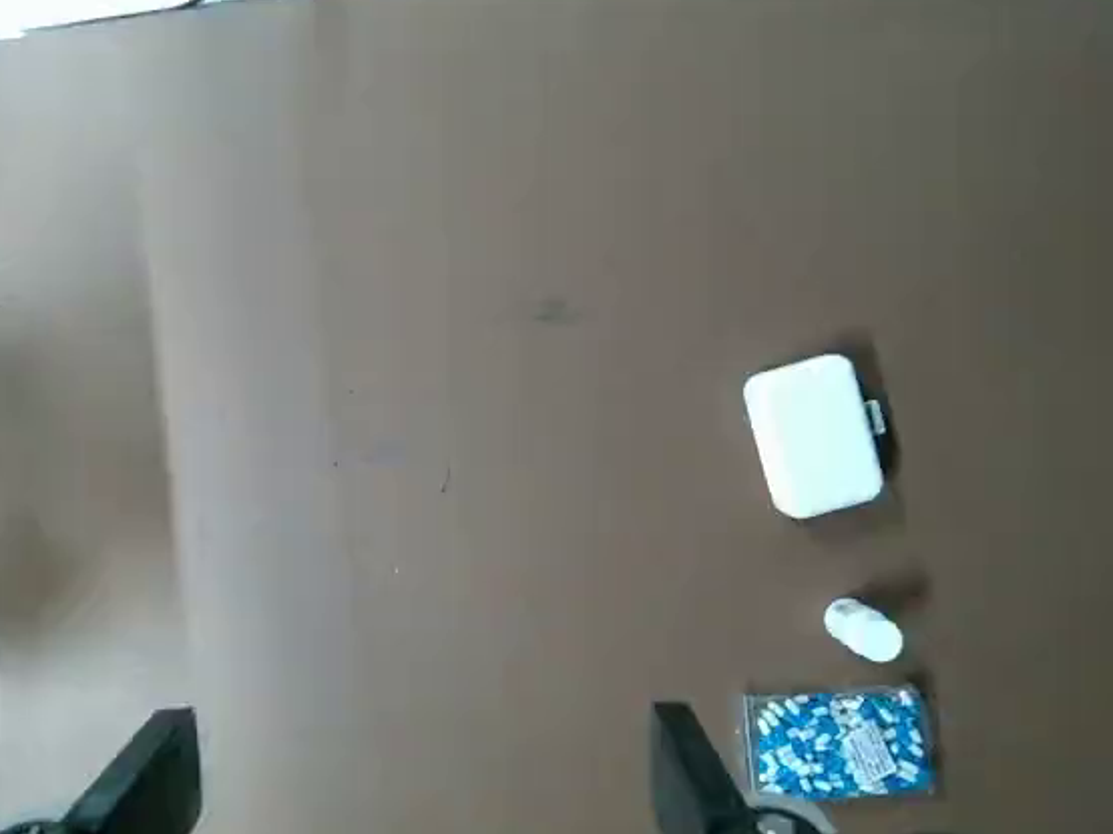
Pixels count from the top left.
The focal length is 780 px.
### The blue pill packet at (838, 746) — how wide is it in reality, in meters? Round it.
approx. 0.08 m

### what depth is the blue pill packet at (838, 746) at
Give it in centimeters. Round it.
approx. 58 cm

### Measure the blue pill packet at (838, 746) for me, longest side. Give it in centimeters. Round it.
approx. 14 cm

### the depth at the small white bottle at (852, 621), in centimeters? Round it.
approx. 55 cm

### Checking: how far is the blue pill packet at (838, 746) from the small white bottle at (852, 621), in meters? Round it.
approx. 0.10 m

